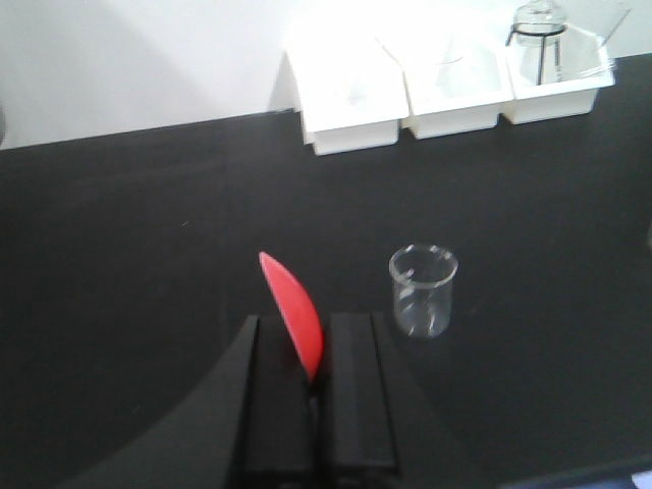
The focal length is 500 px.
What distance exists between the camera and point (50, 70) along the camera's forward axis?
841 mm

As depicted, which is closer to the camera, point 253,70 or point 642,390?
point 642,390

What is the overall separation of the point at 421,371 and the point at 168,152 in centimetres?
57.1

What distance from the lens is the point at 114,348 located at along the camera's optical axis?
0.491 metres

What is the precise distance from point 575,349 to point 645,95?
602 millimetres

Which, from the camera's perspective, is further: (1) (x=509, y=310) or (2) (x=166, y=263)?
(2) (x=166, y=263)

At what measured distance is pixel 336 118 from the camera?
724mm

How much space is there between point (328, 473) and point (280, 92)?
2.918 feet

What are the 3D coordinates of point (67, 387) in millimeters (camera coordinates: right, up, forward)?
(-224, -151, 459)

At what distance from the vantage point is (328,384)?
0.309ft

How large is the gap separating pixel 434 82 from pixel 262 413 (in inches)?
29.01

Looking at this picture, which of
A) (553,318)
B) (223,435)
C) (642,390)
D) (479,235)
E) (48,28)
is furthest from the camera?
(48,28)

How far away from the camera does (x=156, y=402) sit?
437mm

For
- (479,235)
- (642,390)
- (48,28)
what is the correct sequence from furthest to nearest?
(48,28) → (479,235) → (642,390)

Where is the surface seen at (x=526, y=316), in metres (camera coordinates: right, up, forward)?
(0.199, -0.089, 0.474)

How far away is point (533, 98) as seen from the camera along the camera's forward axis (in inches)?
29.66

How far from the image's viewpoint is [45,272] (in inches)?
23.64

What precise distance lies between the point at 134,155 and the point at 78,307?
35.7cm

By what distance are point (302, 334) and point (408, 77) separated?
69.5 cm

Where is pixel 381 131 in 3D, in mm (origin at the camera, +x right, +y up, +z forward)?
(102, 136, 762)

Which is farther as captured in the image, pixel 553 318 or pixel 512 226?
pixel 512 226

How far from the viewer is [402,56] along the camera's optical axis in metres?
0.787

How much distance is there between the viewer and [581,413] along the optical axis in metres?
0.392
